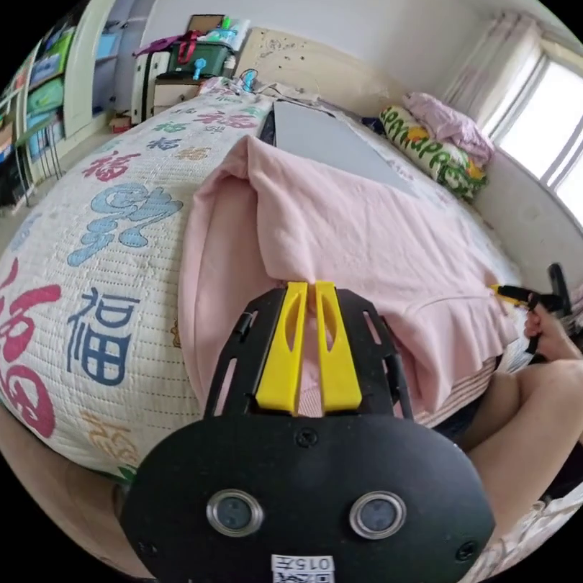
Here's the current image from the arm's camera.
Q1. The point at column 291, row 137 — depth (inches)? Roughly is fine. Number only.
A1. 19

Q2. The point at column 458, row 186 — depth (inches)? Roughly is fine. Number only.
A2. 42

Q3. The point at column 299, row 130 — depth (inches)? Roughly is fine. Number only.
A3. 22

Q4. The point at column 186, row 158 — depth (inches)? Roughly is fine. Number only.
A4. 13

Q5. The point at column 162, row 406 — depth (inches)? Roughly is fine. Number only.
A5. 5

